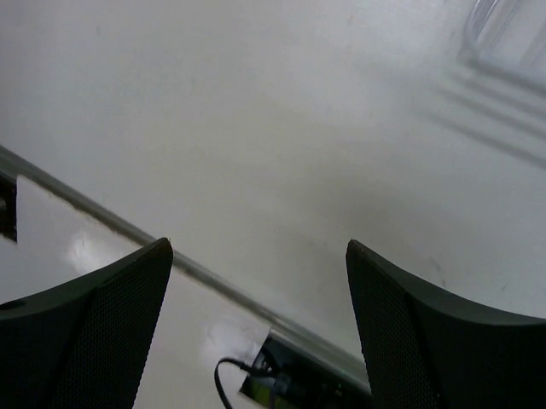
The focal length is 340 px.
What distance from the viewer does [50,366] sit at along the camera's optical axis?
68mm

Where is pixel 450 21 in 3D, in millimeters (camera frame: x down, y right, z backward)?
(-140, 132, -246)

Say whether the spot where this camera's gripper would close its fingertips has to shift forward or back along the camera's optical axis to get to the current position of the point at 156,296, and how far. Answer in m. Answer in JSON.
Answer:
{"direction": "back", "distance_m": 0.019}

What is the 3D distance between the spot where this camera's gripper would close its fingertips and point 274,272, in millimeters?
226

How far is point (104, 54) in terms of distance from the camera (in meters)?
0.359

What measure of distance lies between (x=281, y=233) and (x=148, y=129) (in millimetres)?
187

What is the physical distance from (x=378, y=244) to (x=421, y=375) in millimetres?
253

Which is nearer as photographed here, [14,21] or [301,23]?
[301,23]

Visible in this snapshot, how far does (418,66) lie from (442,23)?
0.032 meters

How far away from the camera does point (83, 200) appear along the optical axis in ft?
1.448

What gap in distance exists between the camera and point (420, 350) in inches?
2.95

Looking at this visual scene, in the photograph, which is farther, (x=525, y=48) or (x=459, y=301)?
(x=525, y=48)

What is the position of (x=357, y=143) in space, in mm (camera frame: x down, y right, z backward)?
(-59, 74, -296)

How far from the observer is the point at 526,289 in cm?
28.4

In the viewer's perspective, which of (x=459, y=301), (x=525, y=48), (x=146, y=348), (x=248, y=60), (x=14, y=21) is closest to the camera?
(x=459, y=301)

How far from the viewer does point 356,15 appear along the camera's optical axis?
0.266 meters

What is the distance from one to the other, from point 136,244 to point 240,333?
0.564 ft

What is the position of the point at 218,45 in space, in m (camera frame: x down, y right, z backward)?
(-0.154, -0.051, -0.312)

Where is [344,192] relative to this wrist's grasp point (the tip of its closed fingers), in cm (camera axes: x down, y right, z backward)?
(-3.2, 7.3, -16.5)

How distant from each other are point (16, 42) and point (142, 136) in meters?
0.201

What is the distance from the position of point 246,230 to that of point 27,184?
33.4 centimetres

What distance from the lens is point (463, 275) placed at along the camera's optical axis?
0.981 feet

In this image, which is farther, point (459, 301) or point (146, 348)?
point (146, 348)

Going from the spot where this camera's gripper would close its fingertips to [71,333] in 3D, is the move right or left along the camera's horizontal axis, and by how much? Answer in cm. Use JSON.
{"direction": "left", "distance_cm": 3.9}

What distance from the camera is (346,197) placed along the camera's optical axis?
314 mm

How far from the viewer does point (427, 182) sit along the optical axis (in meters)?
0.286

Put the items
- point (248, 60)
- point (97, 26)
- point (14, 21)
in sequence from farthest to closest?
point (14, 21) → point (97, 26) → point (248, 60)
